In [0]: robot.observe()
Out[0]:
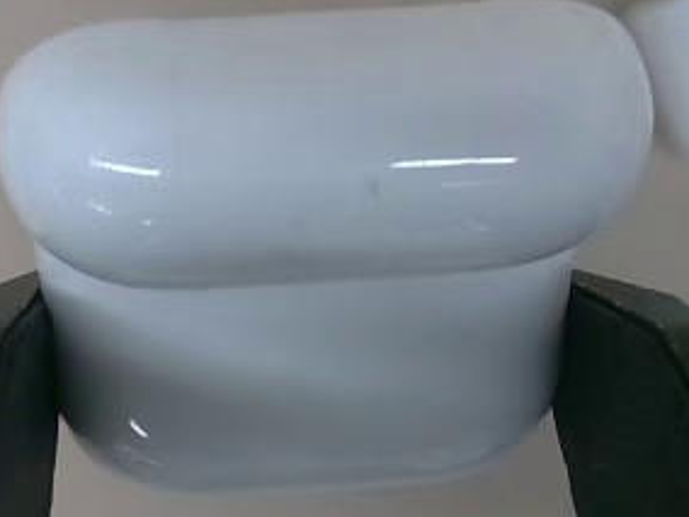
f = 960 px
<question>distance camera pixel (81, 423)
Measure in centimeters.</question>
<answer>8.9</answer>
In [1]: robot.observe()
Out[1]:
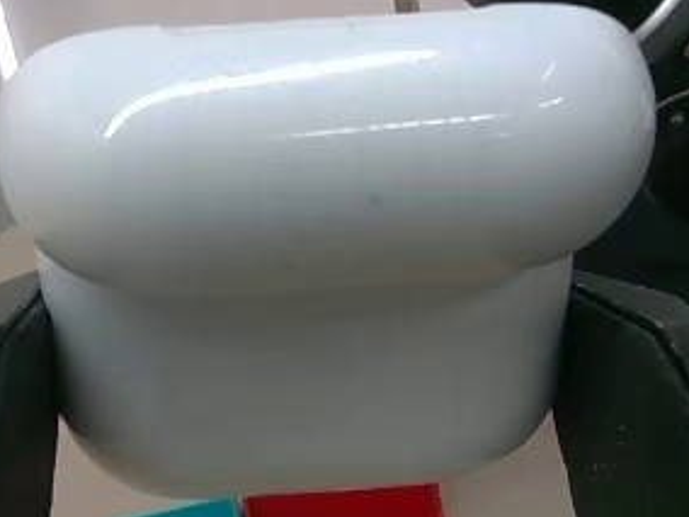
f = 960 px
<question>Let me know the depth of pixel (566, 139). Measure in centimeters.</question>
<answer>7.5</answer>
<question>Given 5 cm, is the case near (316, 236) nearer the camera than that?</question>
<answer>no</answer>
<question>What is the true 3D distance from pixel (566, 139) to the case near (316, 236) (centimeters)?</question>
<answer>2.0</answer>
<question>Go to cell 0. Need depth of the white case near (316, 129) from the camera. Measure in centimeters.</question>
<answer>7.3</answer>
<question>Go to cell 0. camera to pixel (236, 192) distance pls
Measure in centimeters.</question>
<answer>7.3</answer>
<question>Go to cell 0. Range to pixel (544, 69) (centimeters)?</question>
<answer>7.7</answer>
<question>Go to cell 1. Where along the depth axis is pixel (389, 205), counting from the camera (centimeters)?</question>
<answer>7.4</answer>
